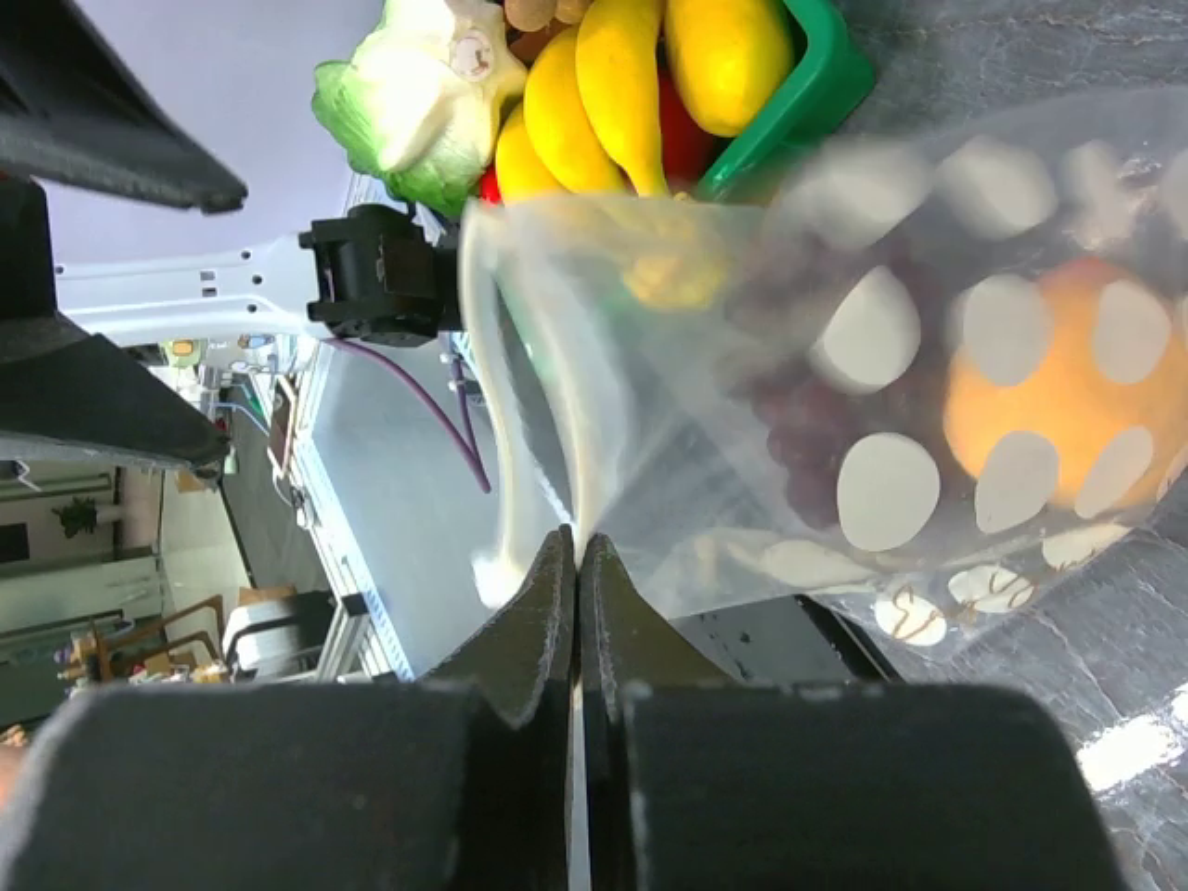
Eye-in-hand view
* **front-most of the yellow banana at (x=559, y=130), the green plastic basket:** The green plastic basket.
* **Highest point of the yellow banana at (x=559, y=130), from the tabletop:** 12 cm.
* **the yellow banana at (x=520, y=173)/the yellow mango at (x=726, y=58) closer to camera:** The yellow mango.
